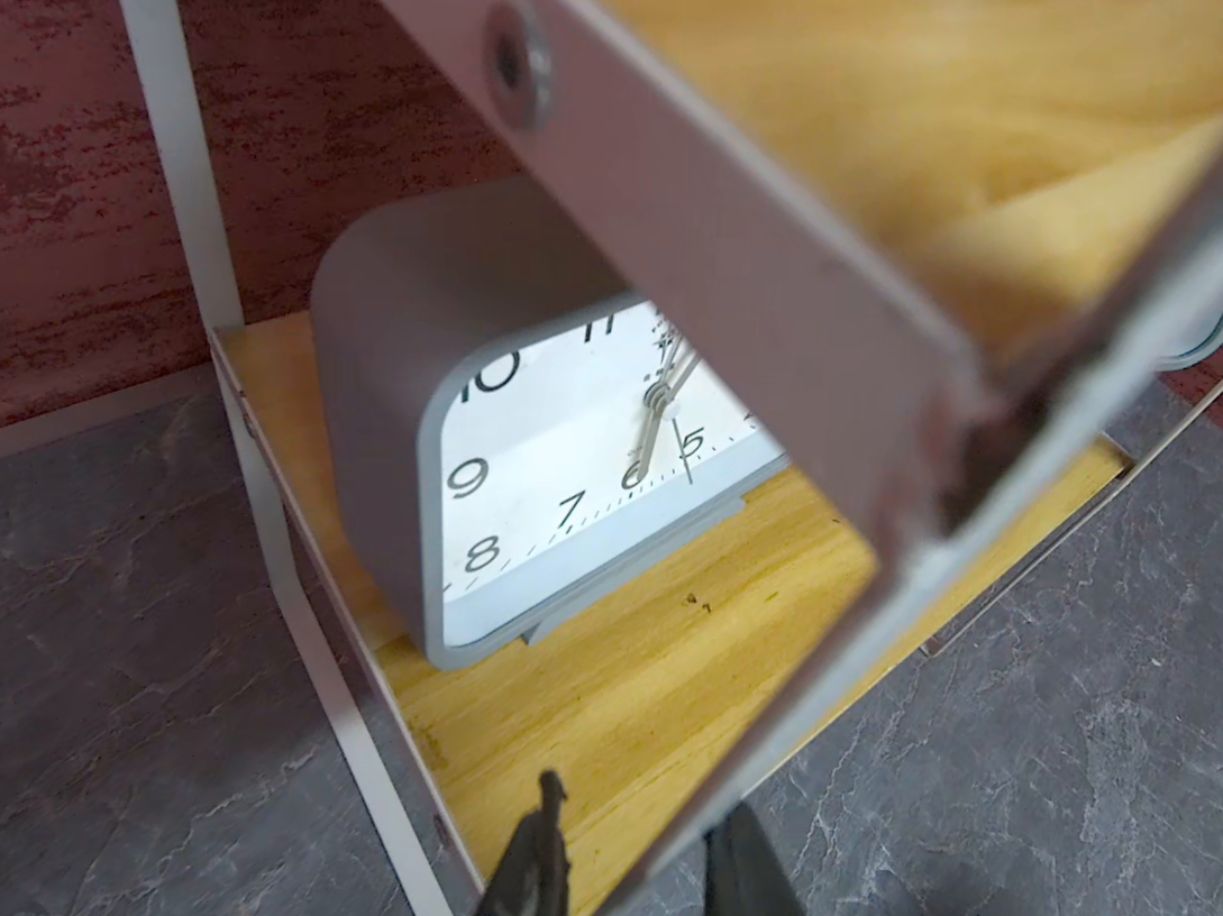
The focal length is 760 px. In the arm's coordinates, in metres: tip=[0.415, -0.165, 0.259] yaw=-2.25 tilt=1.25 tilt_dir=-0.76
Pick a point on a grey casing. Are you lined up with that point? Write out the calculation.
Grey casing: at (482, 294)
Going straight down, the gripper lands at: (636, 841)
Gap right in the picture ≈ -0.031 m
Gap up in the picture ≈ 0.077 m
Picture right, in the arm's axes = (cos(yaw), sin(yaw)) = (cos(-2.25), sin(-2.25)) = (-0.628, -0.778)
Picture up, in the arm's axes = (-sin(yaw), cos(yaw)) = (0.778, -0.628)
Move = gap right × picture right + gap up × picture up = -0.031 × (-0.628, -0.778) + 0.077 × (0.778, -0.628) = (0.079, -0.024) m
New position = tip + move = (0.415, -0.165) + (0.079, -0.024) = (0.494, -0.189) m
Length of the move = √(0.079² + (-0.024)²) = 0.083 m
Lined up (within 0.02 m)? 0.083 ≥ 0.02, so no
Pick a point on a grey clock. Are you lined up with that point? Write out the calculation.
Grey clock: at (542, 443)
Going straight down, the gripper lands at: (636, 841)
Gap right in the picture ≈ -0.016 m
Gap up in the picture ≈ 0.081 m
Picture right, in the arm's axes = (cos(yaw), sin(yaw)) = (cos(-2.25), sin(-2.25)) = (-0.628, -0.778)
Picture up, in the arm's axes = (-sin(yaw), cos(yaw)) = (0.778, -0.628)
Move = gap right × picture right + gap up × picture up = -0.016 × (-0.628, -0.778) + 0.081 × (0.778, -0.628) = (0.073, -0.038) m
New position = tip + move = (0.415, -0.165) + (0.073, -0.038) = (0.488, -0.203) m
Length of the move = √(0.073² + (-0.038)²) = 0.082 m
Lined up (within 0.02 m)? 0.082 ≥ 0.02, so no
